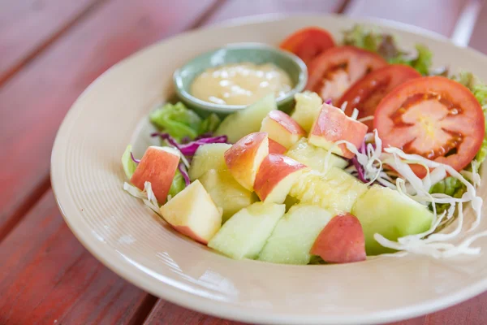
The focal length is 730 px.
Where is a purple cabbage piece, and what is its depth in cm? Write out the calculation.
Position in the image: (191, 145)
Endpoints: (150, 135), (226, 142)
Span in the image = sqrt((226 - 150)^2 + (142 - 135)^2) = 76 px
Physical span: about 4.9 cm
Depth = focal length * physical span / span in the image = 730 * 4.9 / 76 = 47.1 cm
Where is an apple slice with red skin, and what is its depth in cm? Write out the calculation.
Position in the image: (247, 158)
Endpoints: (237, 181), (260, 132)
Span in the image = sqrt((260 - 237)^2 + (181 - 132)^2) = 54 px
Physical span: about 3.0 cm
Depth = focal length * physical span / span in the image = 730 * 3.0 / 54 = 40.6 cm
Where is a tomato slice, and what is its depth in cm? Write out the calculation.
Position in the image: (432, 121)
Endpoints: (377, 107), (484, 135)
Span in the image = sqrt((484 - 377)^2 + (135 - 107)^2) = 111 px
Physical span: about 6.9 cm
Depth = focal length * physical span / span in the image = 730 * 6.9 / 111 = 45.4 cm
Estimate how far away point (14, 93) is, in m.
0.602
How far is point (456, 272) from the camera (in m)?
0.368
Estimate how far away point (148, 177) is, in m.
0.440
